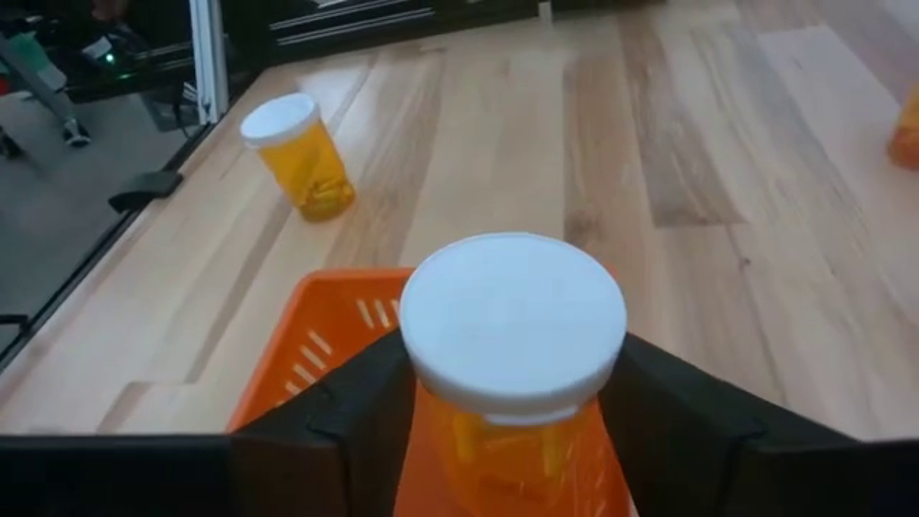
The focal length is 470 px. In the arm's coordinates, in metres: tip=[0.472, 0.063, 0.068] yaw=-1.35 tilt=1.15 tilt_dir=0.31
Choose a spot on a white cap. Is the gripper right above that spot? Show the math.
White cap: at (511, 308)
Where the gripper would land: (507, 339)
Offset right in the picture ≈ 0.003 m
Offset up in the picture ≈ -0.006 m, after correcting for the viewing angle (in raw pixels, the point is above the landing spot)
Picture right, in the arm's axes = (cos(yaw), sin(yaw)) = (cos(-1.35), sin(-1.35)) = (0.219, -0.976)
Picture up, in the arm's axes = (-sin(yaw), cos(yaw)) = (0.976, 0.219)
Move = offset right × picture right + offset up × picture up = 0.003 × (0.219, -0.976) + (-0.006) × (0.976, 0.219) = (-0.005, -0.004) m
Goal = tip + move = (0.472, 0.063) + (-0.005, -0.004) = (0.467, 0.059) m
Length of the move = √((-0.005)² + (-0.004)²) = 0.006 m
Lined up (within 0.02 m)? 0.006 < 0.02, so yes
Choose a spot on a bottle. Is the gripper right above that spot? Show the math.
Bottle: at (282, 128)
Where the gripper would land: (507, 339)
Offset right in the picture ≈ -0.113 m
Offset up in the picture ≈ 0.163 m
Picture right, in the arm's axes = (cos(yaw), sin(yaw)) = (cos(-1.35), sin(-1.35)) = (0.219, -0.976)
Picture up, in the arm's axes = (-sin(yaw), cos(yaw)) = (0.976, 0.219)
Move = offset right × picture right + offset up × picture up = -0.113 × (0.219, -0.976) + 0.163 × (0.976, 0.219) = (0.134, 0.146) m
Goal = tip + move = (0.472, 0.063) + (0.134, 0.146) = (0.606, 0.209) m
Length of the move = √(0.134² + 0.146²) = 0.198 m
Lined up (within 0.02 m)? 0.198 ≥ 0.02, so no
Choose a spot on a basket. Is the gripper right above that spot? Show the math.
Basket: at (339, 316)
Where the gripper would land: (507, 339)
Offset right in the picture ≈ -0.067 m
Offset up in the picture ≈ 0.047 m
Picture right, in the arm's axes = (cos(yaw), sin(yaw)) = (cos(-1.35), sin(-1.35)) = (0.219, -0.976)
Picture up, in the arm's axes = (-sin(yaw), cos(yaw)) = (0.976, 0.219)
Move = offset right × picture right + offset up × picture up = -0.067 × (0.219, -0.976) + 0.047 × (0.976, 0.219) = (0.031, 0.076) m
Goal = tip + move = (0.472, 0.063) + (0.031, 0.076) = (0.503, 0.139) m
Length of the move = √(0.031² + 0.076²) = 0.082 m
Lined up (within 0.02 m)? 0.082 ≥ 0.02, so no
